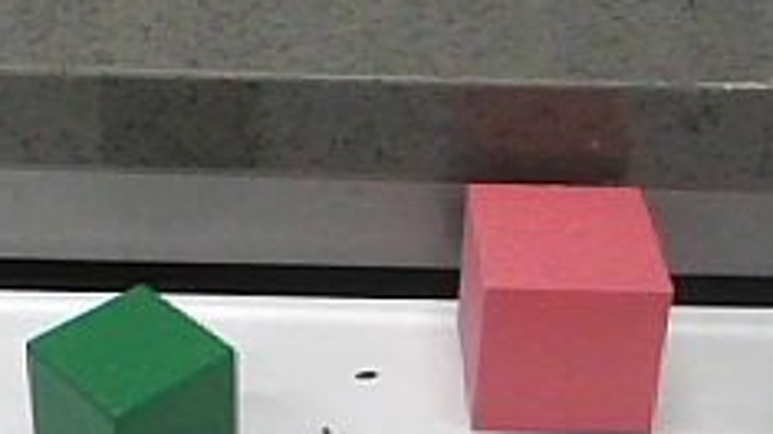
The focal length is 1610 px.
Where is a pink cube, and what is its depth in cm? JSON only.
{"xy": [564, 294], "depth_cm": 50.4}
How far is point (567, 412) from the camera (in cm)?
53.0
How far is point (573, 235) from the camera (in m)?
0.53
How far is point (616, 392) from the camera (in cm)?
52.5
